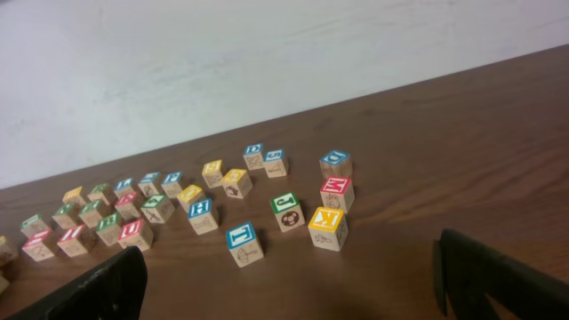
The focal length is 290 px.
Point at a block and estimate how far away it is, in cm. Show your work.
Pixel: (326, 226)
Opposite edges: (308, 224), (347, 232)
Apparent span = √((347 − 308)² + (232 − 224)²) = 40 px
Physical span ≈ 4.2 cm
Distance from the camera = focal length × physical span / apparent span = 290 × 4.2 / 40 = 30.4 cm
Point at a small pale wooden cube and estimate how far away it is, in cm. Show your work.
Pixel: (237, 185)
Opposite edges: (222, 184), (252, 184)
Apparent span = 252 − 222 = 30 px
Physical span ≈ 4.2 cm
Distance from the camera = focal length × physical span / apparent span = 290 × 4.2 / 30 = 40.6 cm
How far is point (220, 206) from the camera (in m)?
0.418
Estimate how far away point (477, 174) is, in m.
0.330
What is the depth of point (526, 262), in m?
0.235
